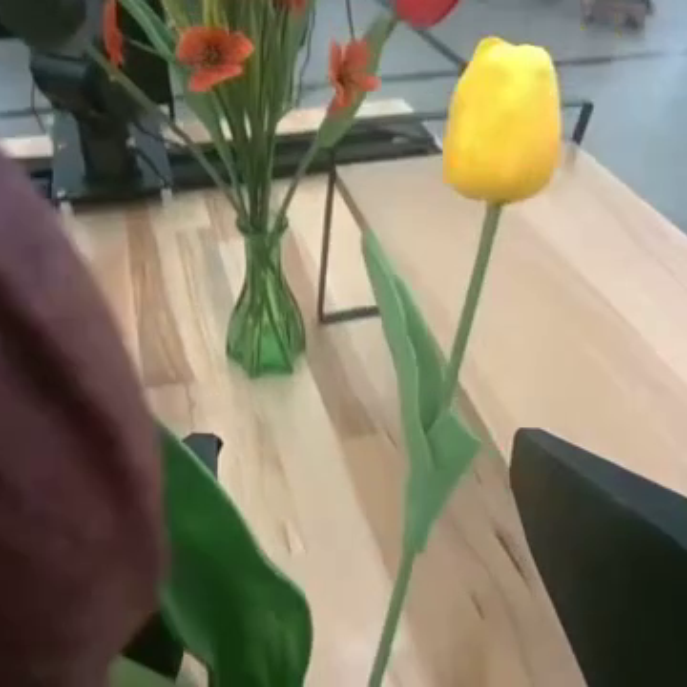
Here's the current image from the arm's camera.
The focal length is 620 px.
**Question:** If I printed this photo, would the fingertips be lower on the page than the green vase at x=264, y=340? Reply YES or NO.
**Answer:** YES

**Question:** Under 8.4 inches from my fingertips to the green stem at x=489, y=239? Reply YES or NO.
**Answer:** YES

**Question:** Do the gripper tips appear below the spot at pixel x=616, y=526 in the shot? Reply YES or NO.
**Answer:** NO

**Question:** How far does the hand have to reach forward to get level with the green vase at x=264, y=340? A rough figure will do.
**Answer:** approx. 14 inches

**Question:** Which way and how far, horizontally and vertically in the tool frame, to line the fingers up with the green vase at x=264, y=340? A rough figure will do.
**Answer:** left by 2 inches; down by 4 inches

